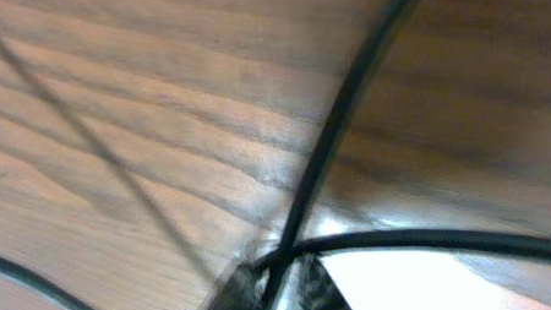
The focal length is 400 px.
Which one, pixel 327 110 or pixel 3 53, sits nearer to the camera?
pixel 327 110

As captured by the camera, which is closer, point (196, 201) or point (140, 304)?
point (196, 201)

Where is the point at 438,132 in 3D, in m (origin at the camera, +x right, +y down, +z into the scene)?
(0.040, -0.005, 0.097)

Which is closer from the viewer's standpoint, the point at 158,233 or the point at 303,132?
the point at 303,132

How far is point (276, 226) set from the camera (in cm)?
12.2

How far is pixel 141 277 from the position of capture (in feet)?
0.495

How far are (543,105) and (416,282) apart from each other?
0.055 m

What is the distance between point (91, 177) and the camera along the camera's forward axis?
14.5cm

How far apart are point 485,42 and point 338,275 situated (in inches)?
2.88

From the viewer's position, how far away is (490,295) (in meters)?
0.104

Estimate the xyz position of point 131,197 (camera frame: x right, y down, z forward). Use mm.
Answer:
(-51, 15, 140)

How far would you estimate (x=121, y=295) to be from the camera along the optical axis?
15.8cm

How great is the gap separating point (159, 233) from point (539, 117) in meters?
0.118

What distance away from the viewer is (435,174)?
100mm

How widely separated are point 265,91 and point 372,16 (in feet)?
0.111

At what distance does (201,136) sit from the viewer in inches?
4.81

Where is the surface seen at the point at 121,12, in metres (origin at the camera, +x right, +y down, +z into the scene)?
(-0.047, -0.043, 0.120)

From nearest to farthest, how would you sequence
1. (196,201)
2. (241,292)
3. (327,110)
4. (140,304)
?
(241,292), (327,110), (196,201), (140,304)

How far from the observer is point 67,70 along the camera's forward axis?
13.4 centimetres

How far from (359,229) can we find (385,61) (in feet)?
0.151

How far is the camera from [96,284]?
0.162 meters

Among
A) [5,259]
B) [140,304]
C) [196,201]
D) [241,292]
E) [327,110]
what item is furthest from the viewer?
[5,259]

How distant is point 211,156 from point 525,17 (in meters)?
0.087
